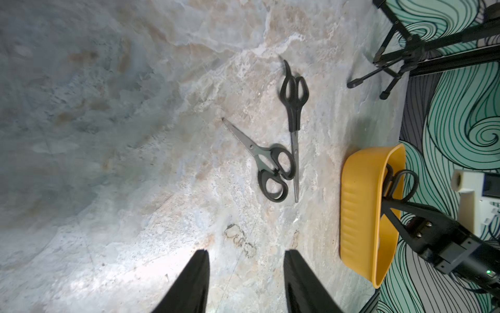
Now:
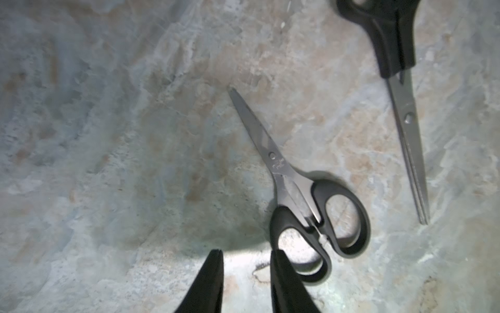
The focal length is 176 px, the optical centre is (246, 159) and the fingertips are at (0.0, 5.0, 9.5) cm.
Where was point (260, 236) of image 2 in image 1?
[232, 206]
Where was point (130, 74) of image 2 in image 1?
[180, 88]
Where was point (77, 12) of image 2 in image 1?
[155, 35]
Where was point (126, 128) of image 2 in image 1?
[168, 121]
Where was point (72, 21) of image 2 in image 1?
[149, 38]
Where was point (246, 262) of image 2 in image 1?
[222, 223]
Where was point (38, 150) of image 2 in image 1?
[85, 118]
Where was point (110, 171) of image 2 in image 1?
[148, 148]
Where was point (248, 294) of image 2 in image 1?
[220, 246]
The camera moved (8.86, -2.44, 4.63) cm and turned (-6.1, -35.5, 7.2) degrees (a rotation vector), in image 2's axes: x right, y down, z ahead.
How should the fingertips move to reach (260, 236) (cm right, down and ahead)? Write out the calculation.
In image 1: (232, 206)
Lens distortion: small
Corrected for the turn = (232, 206) rotated by (6.1, 35.5, -7.2) degrees = (356, 186)
Disparity in x = 356 − 260 = 96 px
Pixels from centre = 356 − 246 = 110 px
Depth = (focal length × move right − pixels from centre × move ahead) ÷ disparity = (176 × 8.86 − 110 × 4.63) ÷ 96 = (1559.36 − 509.3) ÷ 96 = 1050.06 ÷ 96 = 10.9 cm
Right of the camera ≈ 0.8 cm
Down from the camera ≈ 4.5 cm
Offset = (right, down, depth) − fingertips = (0.8, 4.5, 10.9) − (0.0, 5.0, 9.5) = (0.8, -0.5, 1.4) cm
Between the fingers? maybe
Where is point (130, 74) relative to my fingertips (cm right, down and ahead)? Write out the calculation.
In image 1: (180, 88)
Lens distortion: small
Corrected for the turn = (180, 88) rotated by (6.1, 35.5, -7.2) degrees = (283, 71)
Disparity in x = 283 − 130 = 153 px
Pixels from centre = 283 − 246 = 37 px
Depth = (focal length × move right − pixels from centre × move ahead) ÷ disparity = (176 × 8.86 − 37 × 4.63) ÷ 153 = (1559.36 − 171.31) ÷ 153 = 1388.05 ÷ 153 = 9.1 cm
Right of the camera ≈ -6.0 cm
Down from the camera ≈ -4.1 cm
Offset = (right, down, depth) − fingertips = (-6.0, -4.1, 9.1) − (0.0, 5.0, 9.5) = (-6.0, -9.1, -0.4) cm
Between the fingers? no
